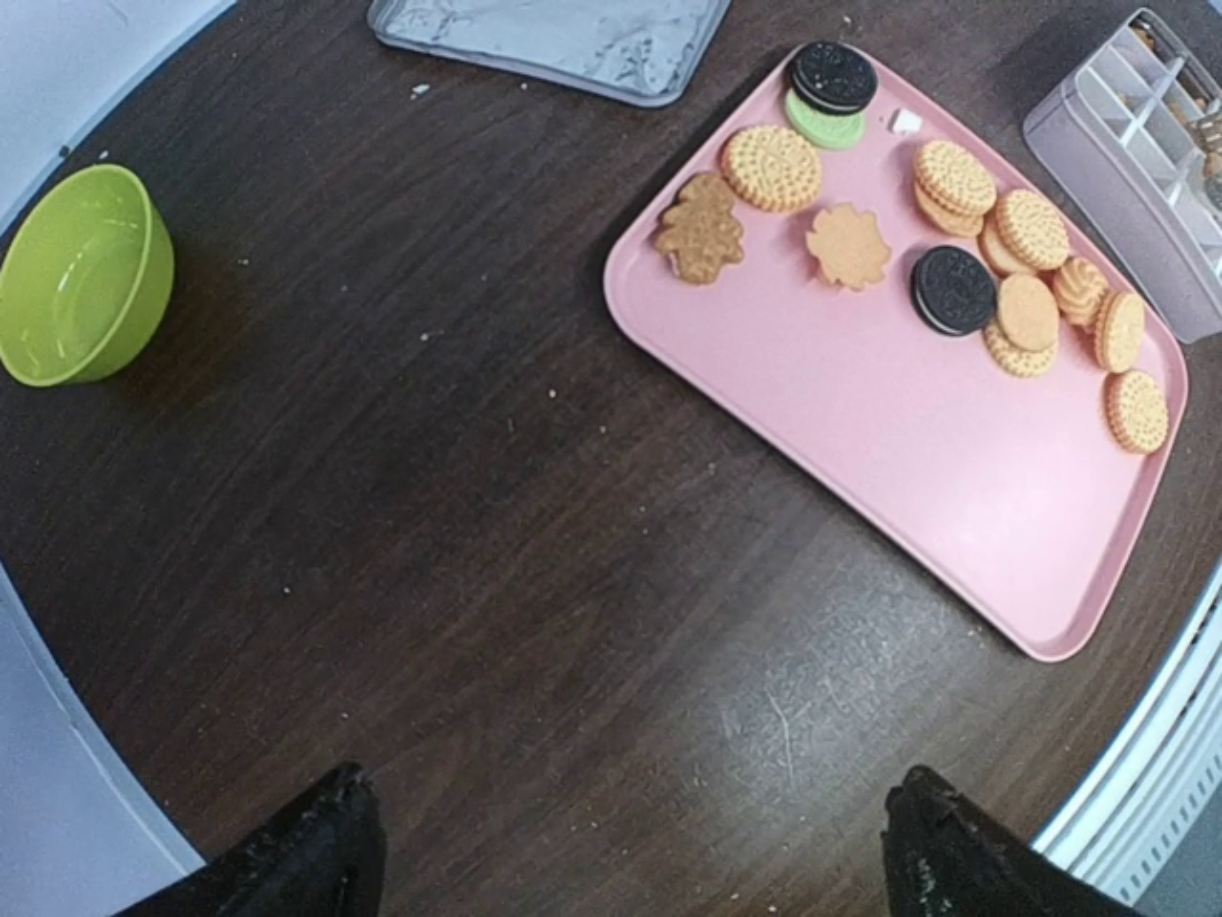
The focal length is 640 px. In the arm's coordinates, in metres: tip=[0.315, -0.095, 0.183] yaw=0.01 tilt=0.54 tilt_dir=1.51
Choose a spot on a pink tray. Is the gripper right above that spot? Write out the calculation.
Pink tray: pixel (995, 476)
Spot straight below the gripper: (617, 649)
Offset right in the picture ≈ 0.186 m
Offset up in the picture ≈ 0.076 m
Picture right, in the arm's axes = (cos(yaw), sin(yaw)) = (cos(0.01), sin(0.01)) = (1.000, 0.010)
Picture up, in the arm's axes = (-sin(yaw), cos(yaw)) = (-0.010, 1.000)
Move = offset right × picture right + offset up × picture up = 0.186 × (1.000, 0.010) + 0.076 × (-0.010, 1.000) = (0.185, 0.078) m
New position = tip + move = (0.315, -0.095) + (0.185, 0.078) = (0.500, -0.017) m
Length of the move = √(0.185² + 0.078²) = 0.201 m
Lined up (within 0.02 m)? 0.201 ≥ 0.02, so no
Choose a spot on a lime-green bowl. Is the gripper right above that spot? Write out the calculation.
Lime-green bowl: pixel (86, 276)
Spot straight below the gripper: (617, 649)
Offset right in the picture ≈ -0.290 m
Offset up in the picture ≈ 0.178 m
Picture right, in the arm's axes = (cos(yaw), sin(yaw)) = (cos(0.01), sin(0.01)) = (1.000, 0.010)
Picture up, in the arm's axes = (-sin(yaw), cos(yaw)) = (-0.010, 1.000)
Move = offset right × picture right + offset up × picture up = -0.290 × (1.000, 0.010) + 0.178 × (-0.010, 1.000) = (-0.292, 0.175) m
New position = tip + move = (0.315, -0.095) + (-0.292, 0.175) = (0.023, 0.080) m
Length of the move = √((-0.292)² + 0.175²) = 0.340 m
Lined up (within 0.02 m)? 0.340 ≥ 0.02, so no
